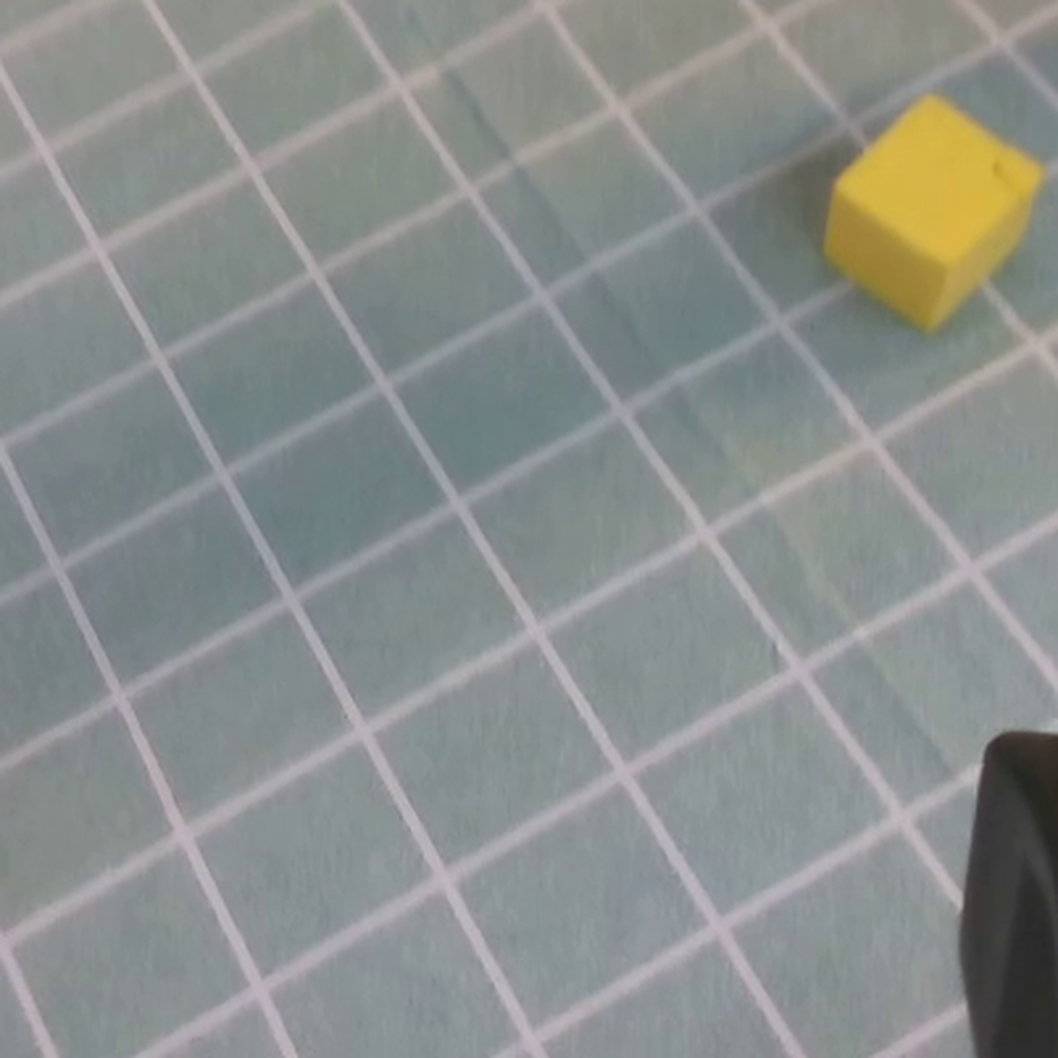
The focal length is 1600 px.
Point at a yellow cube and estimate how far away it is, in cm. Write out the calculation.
Location: (932, 209)
Edge pixels: (871, 293), (986, 129)
Span in pixels = √((986 − 871)² + (293 − 129)²) = 200 px
Physical span ≈ 4.8 cm
Depth = focal length × physical span ÷ span in pixels = 1600 × 4.8 ÷ 200 = 38.4 cm
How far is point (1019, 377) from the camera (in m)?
0.401
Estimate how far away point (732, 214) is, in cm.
43.0
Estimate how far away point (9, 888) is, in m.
0.381
